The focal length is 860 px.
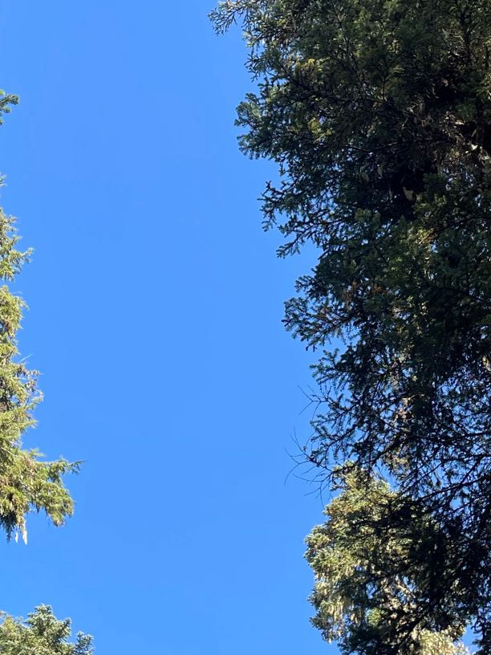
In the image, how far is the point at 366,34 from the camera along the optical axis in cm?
1048

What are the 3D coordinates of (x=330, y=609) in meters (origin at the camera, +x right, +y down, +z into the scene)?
(1.38, 4.60, 16.01)

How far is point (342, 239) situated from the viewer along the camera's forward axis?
11249mm

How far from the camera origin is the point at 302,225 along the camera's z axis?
1247 centimetres

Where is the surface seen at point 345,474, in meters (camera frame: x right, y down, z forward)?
(1.28, 1.83, 12.10)

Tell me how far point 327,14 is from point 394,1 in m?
1.12

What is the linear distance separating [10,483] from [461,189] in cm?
781

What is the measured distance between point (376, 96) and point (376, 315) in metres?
2.79

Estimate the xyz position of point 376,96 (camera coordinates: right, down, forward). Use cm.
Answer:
(170, -299, 1090)

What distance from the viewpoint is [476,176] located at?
1051cm

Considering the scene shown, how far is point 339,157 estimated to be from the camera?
39.4 feet

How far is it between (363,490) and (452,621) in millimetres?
2992

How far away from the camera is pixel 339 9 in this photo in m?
11.2

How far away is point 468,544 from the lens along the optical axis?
393 inches

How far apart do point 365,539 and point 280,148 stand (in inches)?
207

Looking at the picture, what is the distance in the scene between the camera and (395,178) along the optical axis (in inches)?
456

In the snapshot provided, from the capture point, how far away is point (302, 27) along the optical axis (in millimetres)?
12197
